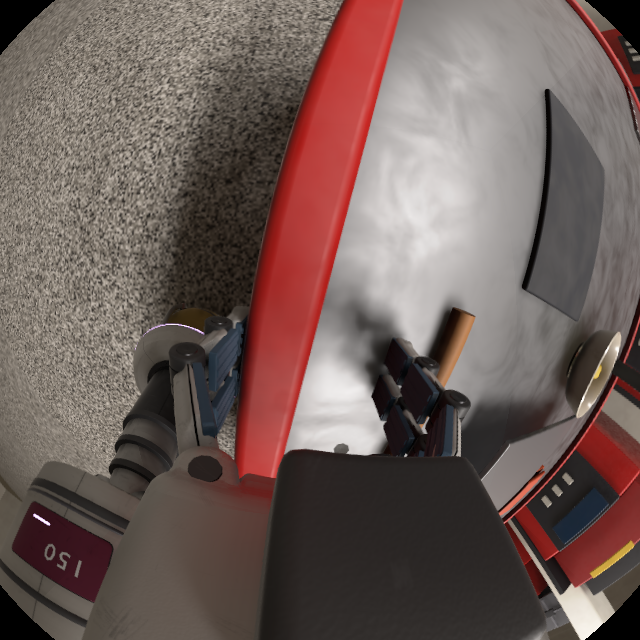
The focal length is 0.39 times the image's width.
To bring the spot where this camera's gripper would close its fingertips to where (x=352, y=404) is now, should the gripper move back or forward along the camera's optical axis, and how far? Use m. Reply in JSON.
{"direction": "forward", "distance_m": 0.024}

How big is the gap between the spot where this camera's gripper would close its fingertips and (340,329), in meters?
0.03

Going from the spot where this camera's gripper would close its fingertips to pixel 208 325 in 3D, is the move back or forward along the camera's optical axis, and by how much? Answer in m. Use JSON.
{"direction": "back", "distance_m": 0.035}

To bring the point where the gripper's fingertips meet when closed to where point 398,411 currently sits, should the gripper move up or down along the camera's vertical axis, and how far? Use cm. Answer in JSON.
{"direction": "down", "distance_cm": 2.2}

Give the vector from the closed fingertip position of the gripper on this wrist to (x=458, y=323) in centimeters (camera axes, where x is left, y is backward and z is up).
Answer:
(-9.0, 0.2, 2.6)

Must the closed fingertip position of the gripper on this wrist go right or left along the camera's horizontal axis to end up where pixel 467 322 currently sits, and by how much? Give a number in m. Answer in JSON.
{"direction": "right", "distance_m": 0.096}

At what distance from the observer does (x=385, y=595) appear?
12mm

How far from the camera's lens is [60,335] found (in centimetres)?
85.9

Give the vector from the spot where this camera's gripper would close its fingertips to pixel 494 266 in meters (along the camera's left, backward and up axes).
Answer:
(-0.130, -0.004, 0.068)

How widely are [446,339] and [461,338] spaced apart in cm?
1.0

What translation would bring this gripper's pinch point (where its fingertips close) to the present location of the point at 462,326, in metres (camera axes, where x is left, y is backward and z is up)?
(-0.093, 0.003, 0.024)

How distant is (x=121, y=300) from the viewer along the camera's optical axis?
34.91 inches

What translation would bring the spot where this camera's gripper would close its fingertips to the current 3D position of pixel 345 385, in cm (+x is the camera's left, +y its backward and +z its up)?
(-1.8, -1.7, -1.6)

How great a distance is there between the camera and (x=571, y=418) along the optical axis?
0.735 ft

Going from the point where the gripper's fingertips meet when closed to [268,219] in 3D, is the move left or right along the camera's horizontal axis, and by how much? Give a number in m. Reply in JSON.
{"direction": "left", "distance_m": 0.021}

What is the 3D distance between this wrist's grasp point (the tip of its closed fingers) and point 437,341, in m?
0.09

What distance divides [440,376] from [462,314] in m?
0.04

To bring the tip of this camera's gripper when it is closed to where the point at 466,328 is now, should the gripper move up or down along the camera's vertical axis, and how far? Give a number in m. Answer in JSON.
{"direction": "up", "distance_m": 0.023}

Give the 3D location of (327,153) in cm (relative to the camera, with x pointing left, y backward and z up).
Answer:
(-0.3, -9.0, 7.1)

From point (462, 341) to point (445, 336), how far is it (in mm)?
12
